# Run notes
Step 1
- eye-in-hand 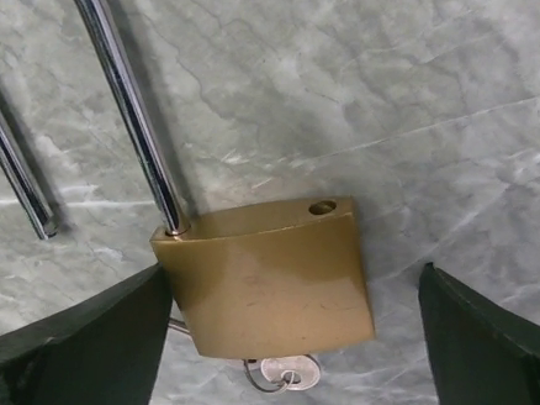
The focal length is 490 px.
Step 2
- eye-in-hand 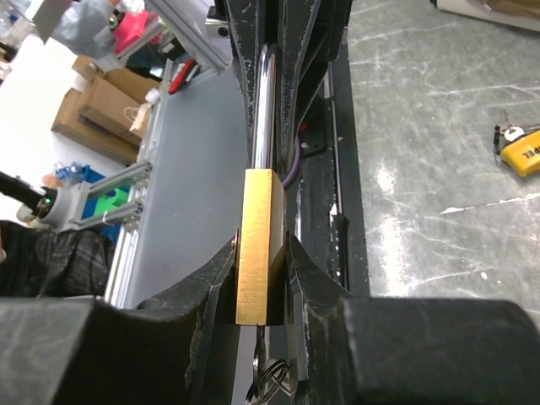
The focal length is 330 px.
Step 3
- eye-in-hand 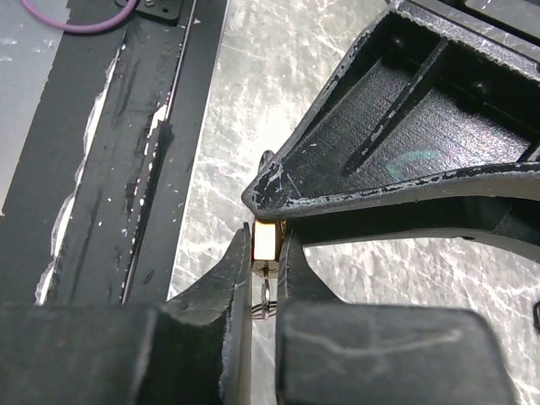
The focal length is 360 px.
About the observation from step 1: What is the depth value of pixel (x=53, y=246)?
approximately 0.156 m
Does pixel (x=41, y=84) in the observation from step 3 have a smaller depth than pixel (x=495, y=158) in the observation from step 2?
yep
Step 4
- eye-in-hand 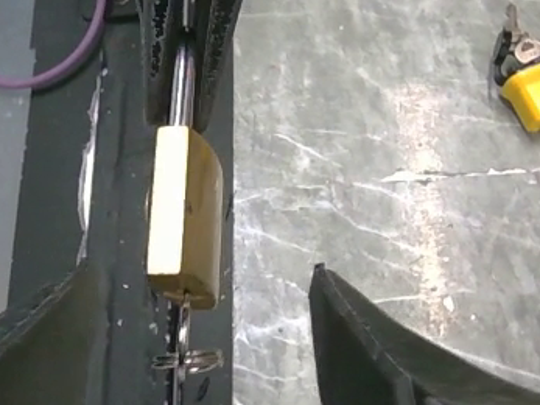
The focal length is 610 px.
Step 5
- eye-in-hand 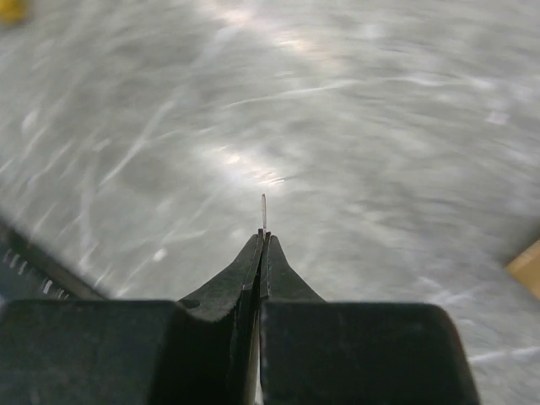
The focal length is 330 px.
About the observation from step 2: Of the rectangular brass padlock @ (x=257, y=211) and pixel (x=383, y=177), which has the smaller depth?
the rectangular brass padlock @ (x=257, y=211)
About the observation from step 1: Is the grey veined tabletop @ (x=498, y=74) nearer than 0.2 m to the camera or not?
yep
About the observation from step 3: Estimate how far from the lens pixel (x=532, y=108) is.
approximately 0.099 m
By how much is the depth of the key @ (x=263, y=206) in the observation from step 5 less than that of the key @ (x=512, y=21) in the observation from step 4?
0.200 m
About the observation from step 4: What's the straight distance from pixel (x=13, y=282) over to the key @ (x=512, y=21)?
approximately 0.395 m
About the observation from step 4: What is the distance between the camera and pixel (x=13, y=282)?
approximately 0.411 m
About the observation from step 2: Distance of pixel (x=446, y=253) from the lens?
approximately 0.404 m
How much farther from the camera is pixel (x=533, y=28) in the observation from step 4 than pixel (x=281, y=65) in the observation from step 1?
0.322 m
